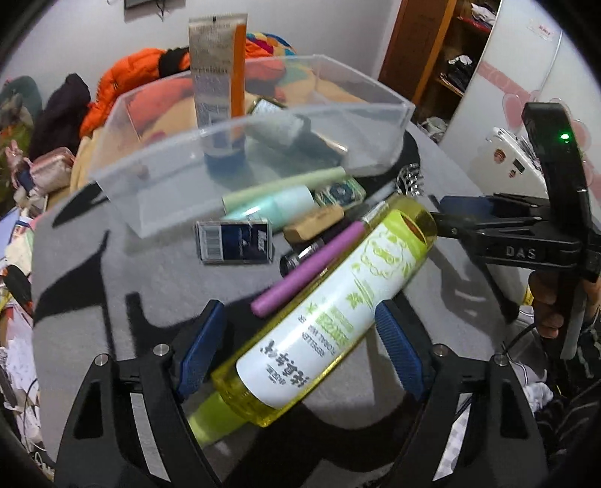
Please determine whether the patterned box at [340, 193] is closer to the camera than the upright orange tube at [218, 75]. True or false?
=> false
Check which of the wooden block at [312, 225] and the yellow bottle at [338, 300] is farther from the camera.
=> the wooden block
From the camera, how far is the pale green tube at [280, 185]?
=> ~0.171 m
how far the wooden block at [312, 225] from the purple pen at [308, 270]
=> ~0.029 m
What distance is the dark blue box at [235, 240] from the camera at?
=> ~0.144 m
